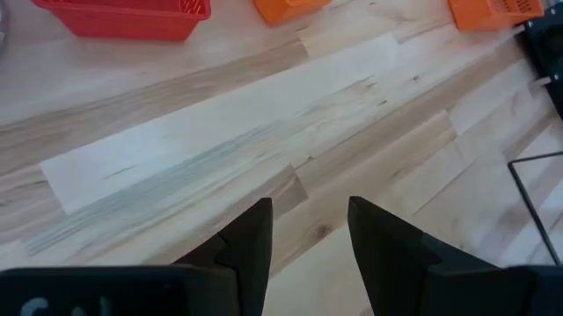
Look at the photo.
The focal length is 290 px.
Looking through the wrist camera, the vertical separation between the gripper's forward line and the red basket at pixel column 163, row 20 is 0.08 metres up.
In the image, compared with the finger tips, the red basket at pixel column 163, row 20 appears higher.
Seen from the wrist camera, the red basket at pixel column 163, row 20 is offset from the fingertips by 0.10 metres to the left.
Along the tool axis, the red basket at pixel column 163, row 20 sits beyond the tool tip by 0.14 metres.
